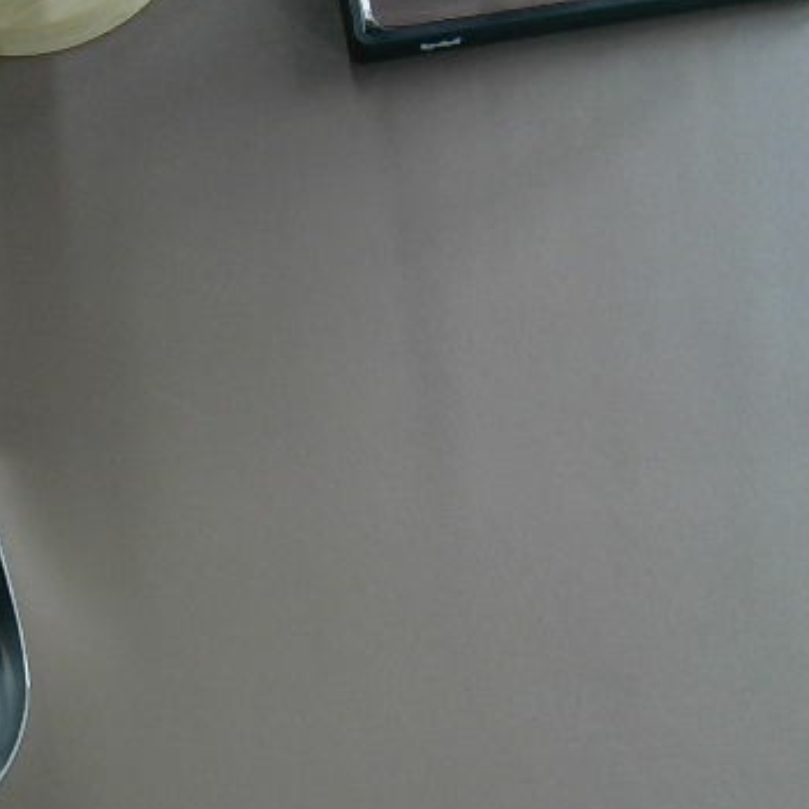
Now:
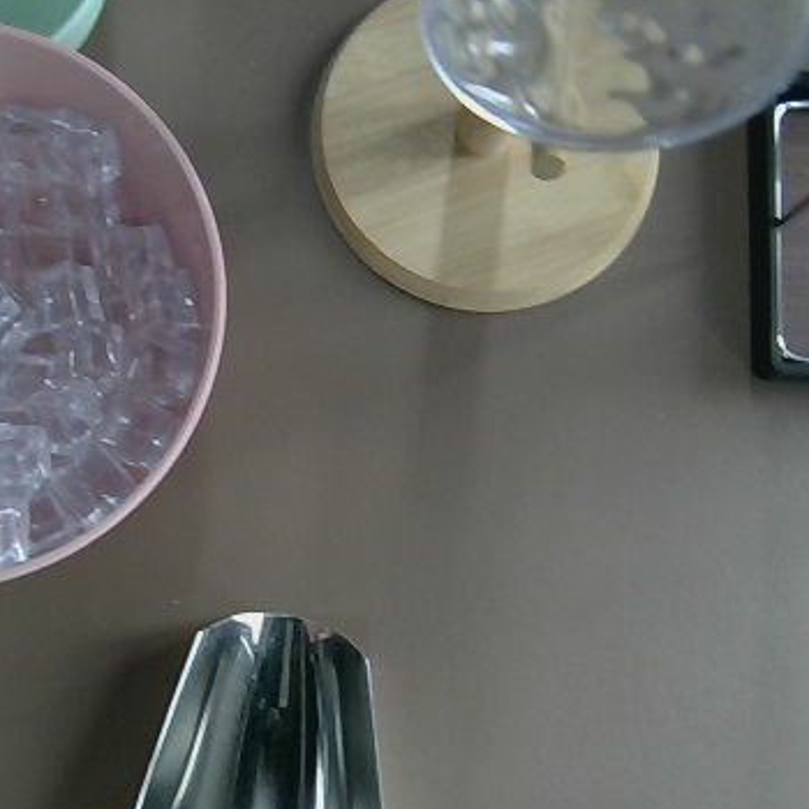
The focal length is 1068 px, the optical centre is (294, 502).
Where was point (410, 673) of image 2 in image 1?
[44, 462]
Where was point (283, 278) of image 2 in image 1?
out of view
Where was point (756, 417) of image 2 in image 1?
[364, 106]
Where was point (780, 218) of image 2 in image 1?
out of view
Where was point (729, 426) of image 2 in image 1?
[336, 122]
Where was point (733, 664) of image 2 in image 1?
[387, 376]
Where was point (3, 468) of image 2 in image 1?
out of view
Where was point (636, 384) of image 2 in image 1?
[228, 98]
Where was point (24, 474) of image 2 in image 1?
out of view
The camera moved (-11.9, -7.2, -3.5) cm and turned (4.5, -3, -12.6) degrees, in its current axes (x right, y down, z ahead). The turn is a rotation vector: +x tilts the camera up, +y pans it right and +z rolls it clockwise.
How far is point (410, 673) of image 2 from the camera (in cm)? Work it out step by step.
Same point in image 1: (44, 462)
Lens distortion: small
Without the rotation = (44, 462) rotated by (-4.5, 3, 12.6) degrees = (108, 498)
Parallax in x = 108 - 410 = -302 px
Pixels from centre = 108 - 294 = -186 px
Depth = (focal length * move right - pixels from centre * move ahead) / parallax = (1068 * (-11.9) - (-186) * (-3.5)) / (-302) = (-12709.2 - 651) / (-302) = -13360.2 / (-302) = 44.2 cm
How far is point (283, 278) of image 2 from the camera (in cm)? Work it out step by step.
Same point in image 1: out of view, so can't triangulate
Depth by eye ~ 46.2 cm
